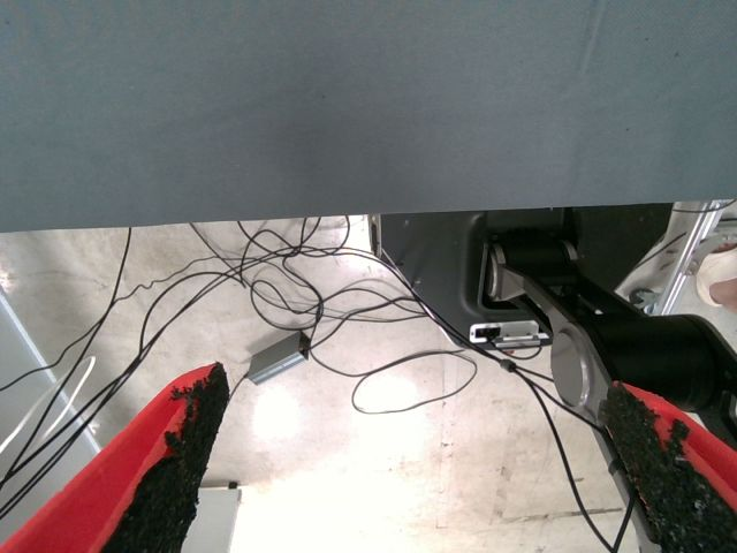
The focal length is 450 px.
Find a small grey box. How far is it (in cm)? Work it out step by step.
Location: (290, 350)
Opposite edges: (249, 372), (309, 342)
Span in pixels = sqrt((309 - 249)^2 + (372 - 342)^2) = 67 px
Actual span ≈ 20.9 cm
Depth = focal length * actual span / span in pixels = 450 * 20.9 / 67 = 140.4 cm
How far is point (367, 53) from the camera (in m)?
0.207
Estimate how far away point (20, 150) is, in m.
0.222
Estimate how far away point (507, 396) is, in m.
1.619
